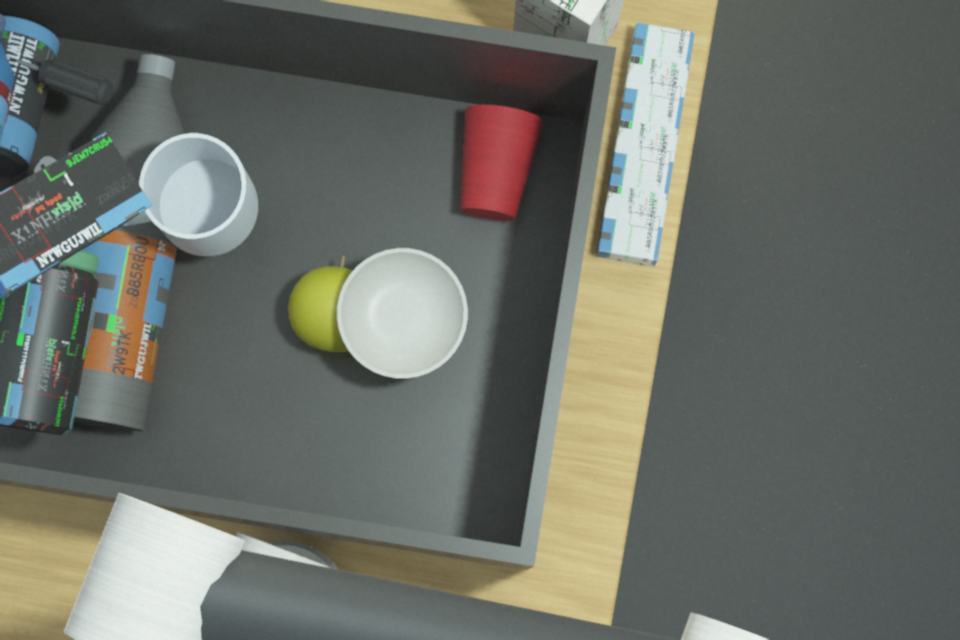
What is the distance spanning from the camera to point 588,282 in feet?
6.17

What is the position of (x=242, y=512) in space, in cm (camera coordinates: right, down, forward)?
(-17.7, 14.3, 163.6)

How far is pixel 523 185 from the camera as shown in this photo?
6.063 ft

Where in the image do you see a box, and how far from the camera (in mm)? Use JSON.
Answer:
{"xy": [645, 145], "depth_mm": 1859}

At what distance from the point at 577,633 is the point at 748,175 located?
61.50 inches

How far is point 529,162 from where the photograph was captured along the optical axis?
6.065 feet

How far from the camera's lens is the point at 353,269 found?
1.88m

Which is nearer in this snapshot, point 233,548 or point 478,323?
point 233,548

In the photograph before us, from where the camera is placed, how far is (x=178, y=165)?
1795mm

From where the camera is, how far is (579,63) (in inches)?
66.90

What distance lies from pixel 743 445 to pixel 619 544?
956mm

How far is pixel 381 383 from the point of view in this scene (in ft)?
6.12

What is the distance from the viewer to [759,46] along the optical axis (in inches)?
112.17

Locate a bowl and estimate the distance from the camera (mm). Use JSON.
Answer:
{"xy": [402, 313], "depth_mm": 1807}

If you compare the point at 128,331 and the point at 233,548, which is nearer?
the point at 233,548

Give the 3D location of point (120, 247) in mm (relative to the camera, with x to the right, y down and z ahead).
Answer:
(-293, -59, 1791)

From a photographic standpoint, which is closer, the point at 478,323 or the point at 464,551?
the point at 464,551

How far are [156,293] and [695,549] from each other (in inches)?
44.94

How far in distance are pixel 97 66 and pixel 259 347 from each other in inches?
11.16
